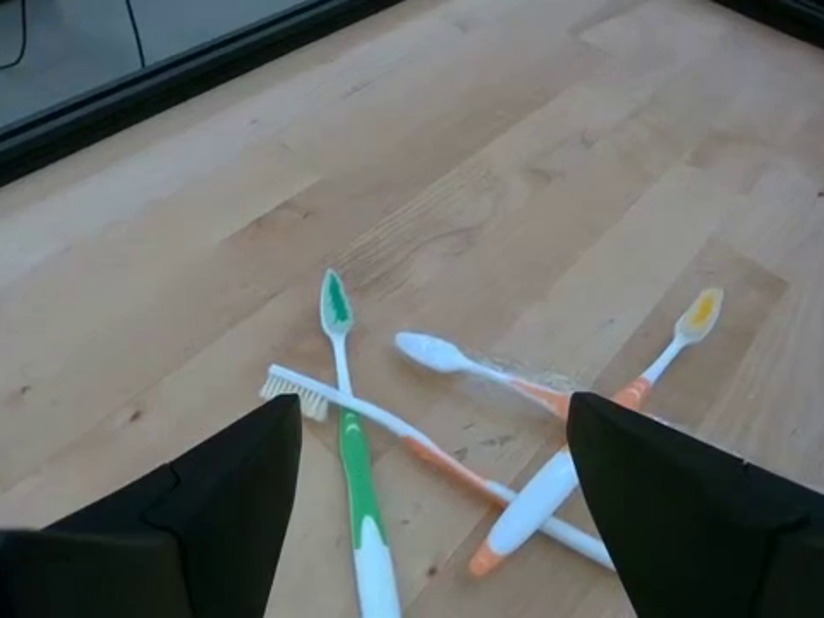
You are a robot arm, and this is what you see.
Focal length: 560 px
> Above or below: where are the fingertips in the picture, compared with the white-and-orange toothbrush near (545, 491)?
The fingertips appear above the white-and-orange toothbrush near (545, 491) in the picture.
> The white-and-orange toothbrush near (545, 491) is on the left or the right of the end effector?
Going by the photo, right.
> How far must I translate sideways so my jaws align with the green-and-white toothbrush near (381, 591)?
Looks like 0.4 inches to the left.
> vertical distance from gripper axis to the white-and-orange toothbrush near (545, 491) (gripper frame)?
About 3.4 inches down.
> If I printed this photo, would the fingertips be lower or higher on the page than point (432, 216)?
In the photo, the fingertips appear lower than point (432, 216).
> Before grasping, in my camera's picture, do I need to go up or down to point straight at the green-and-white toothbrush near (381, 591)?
It's down.
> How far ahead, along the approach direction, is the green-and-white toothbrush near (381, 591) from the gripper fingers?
Approximately 2.3 inches.
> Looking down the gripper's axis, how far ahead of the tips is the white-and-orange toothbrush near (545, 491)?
The white-and-orange toothbrush near (545, 491): 3.4 inches.
